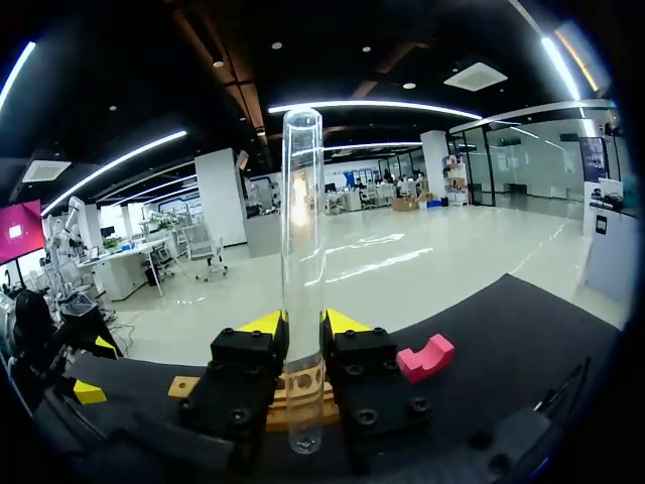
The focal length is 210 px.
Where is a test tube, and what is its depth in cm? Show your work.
Position in the image: (303, 182)
Edge pixels: (282, 281), (323, 281)
Apparent size = 323 - 282 = 41 px
Real size ≈ 1.9 cm
Depth = focal length × real size / apparent size = 210 × 1.9 / 41 = 9.7 cm
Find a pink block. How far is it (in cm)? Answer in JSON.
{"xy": [419, 365], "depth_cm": 21.2}
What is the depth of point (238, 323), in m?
1.844
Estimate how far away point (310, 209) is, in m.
0.097
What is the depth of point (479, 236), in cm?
281.8
